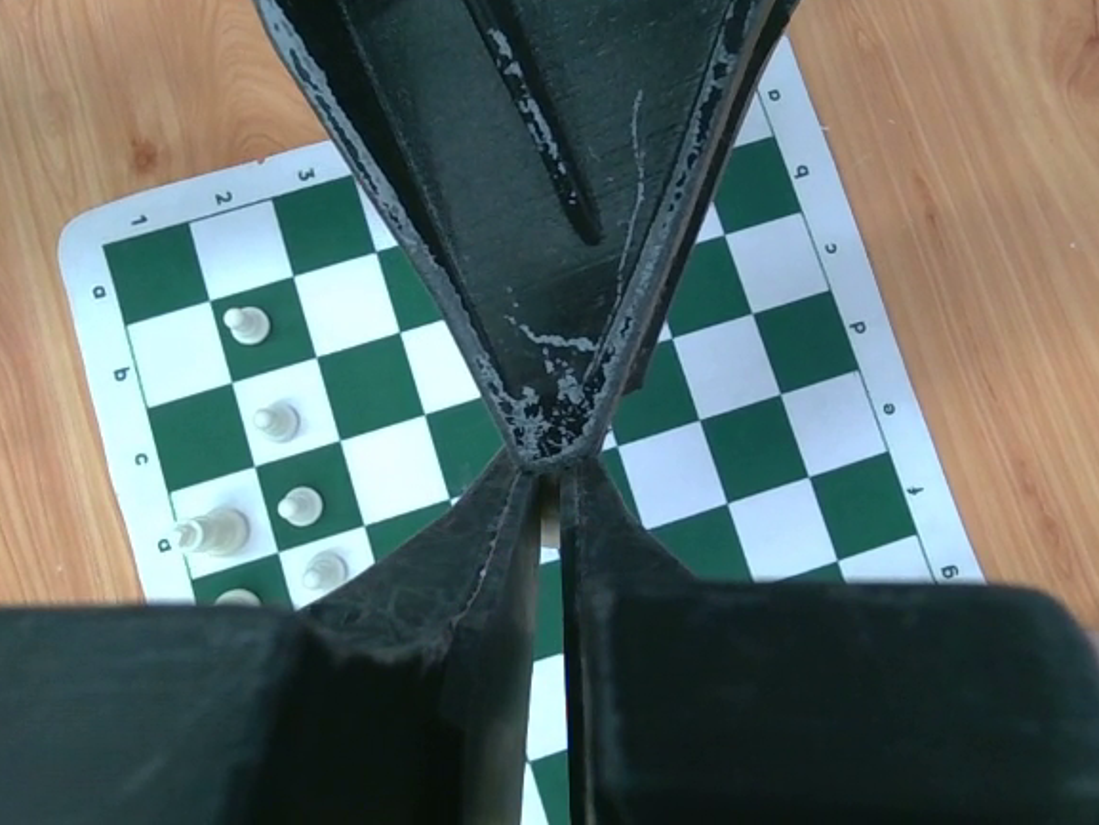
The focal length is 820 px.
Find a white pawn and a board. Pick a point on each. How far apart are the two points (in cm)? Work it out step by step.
White pawn: pixel (214, 534), depth ≈ 33.1 cm
Board: pixel (768, 448), depth ≈ 35.1 cm
Gap across the image ≈ 23.2 cm
Depth gap = 35.1 - 33.1 = 2.0 cm
Total distance = √(gap across the image² + depth gap²) = √(23.2² + 2.0²) = 23.3 cm
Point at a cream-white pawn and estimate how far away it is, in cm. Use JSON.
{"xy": [303, 502], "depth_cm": 33.7}
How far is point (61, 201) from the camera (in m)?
0.355
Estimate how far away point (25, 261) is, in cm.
35.1
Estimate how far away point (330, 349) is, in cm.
35.0
